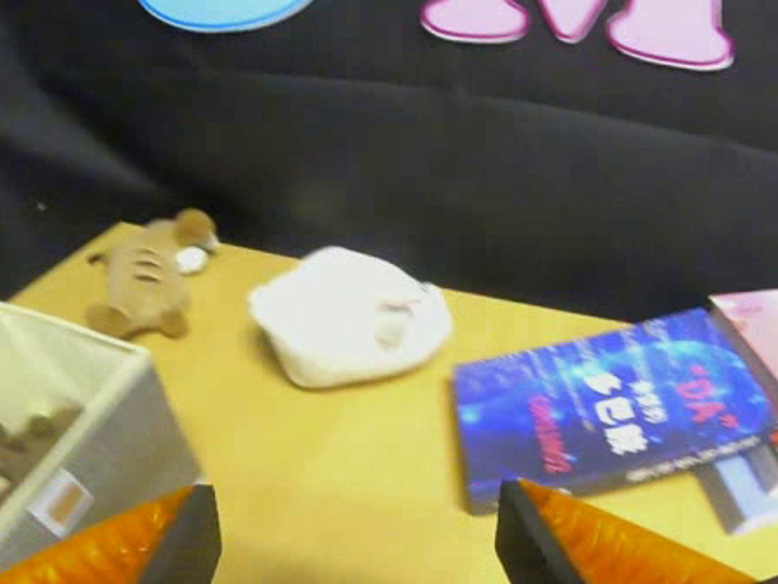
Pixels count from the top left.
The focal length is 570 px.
- Fingers open to 30 cm. Is the white bundled cloth at (357, 324) too wide for them? Reply YES or NO.
- NO
- Compared to the book at (621, 408), is the plush toy at (147, 298) down or up on screen?
- Up
- Getting the book at (621, 408) to the plush toy at (147, 298) means moving it which way on screen, right or left?
- Left
- Which side is the white bundled cloth at (357, 324) on compared to the book at (621, 408) in the image, right or left?
- Left
- Is the book at (621, 408) positioned nearer to the camera than the plush toy at (147, 298), or farther away from it? Answer with closer or farther.
- Closer
